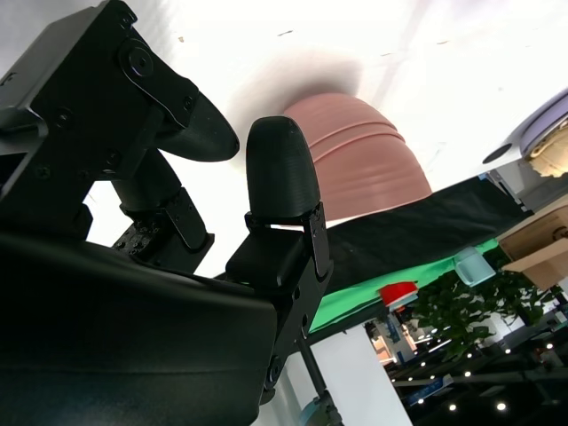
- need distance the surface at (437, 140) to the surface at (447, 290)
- 329.6 centimeters
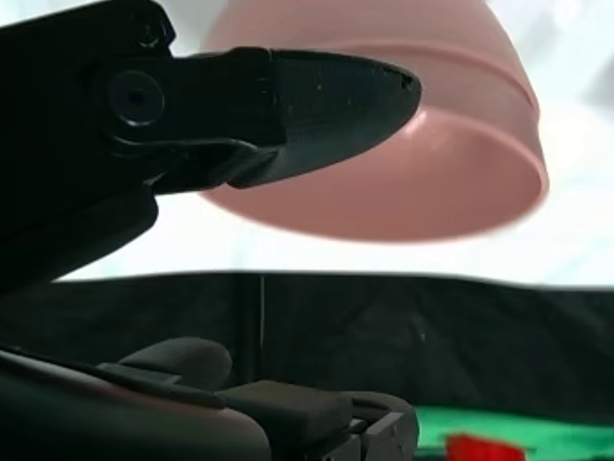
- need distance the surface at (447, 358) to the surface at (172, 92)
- 75.2 centimeters
